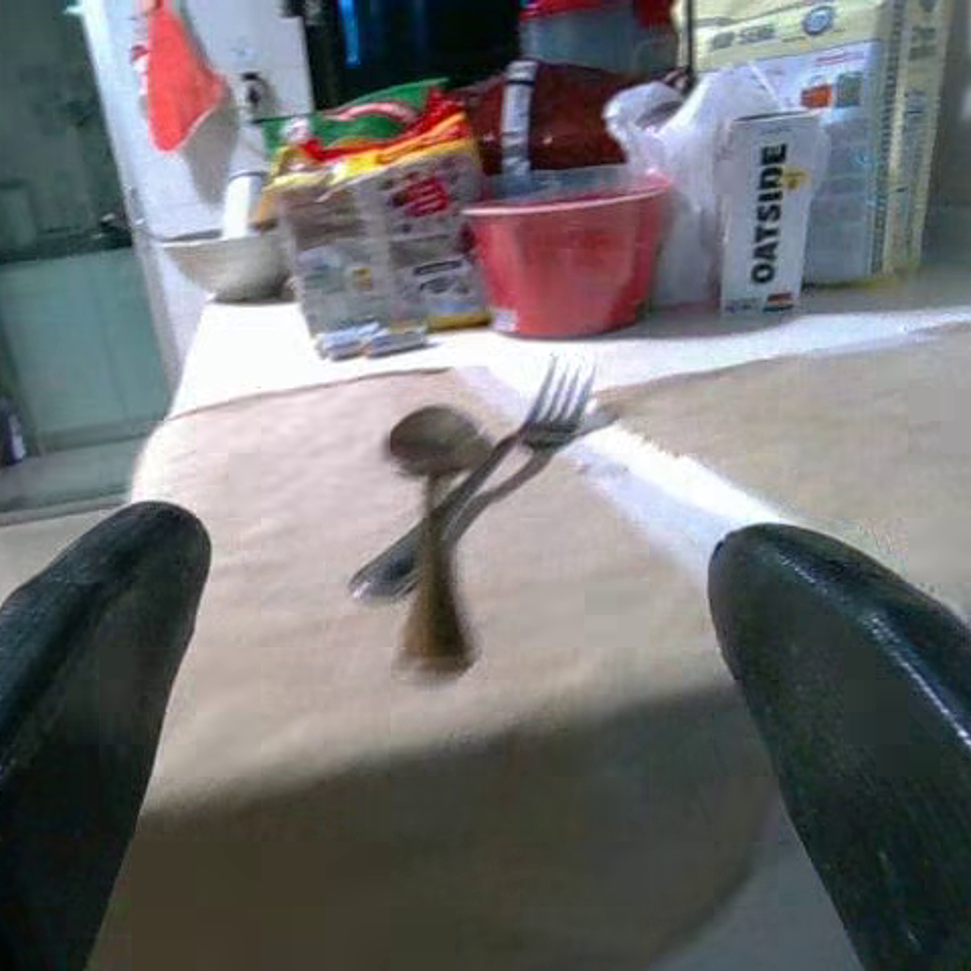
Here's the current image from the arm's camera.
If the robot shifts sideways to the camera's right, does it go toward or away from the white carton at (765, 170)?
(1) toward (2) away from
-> (1)
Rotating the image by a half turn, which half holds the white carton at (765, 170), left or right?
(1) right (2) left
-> (2)
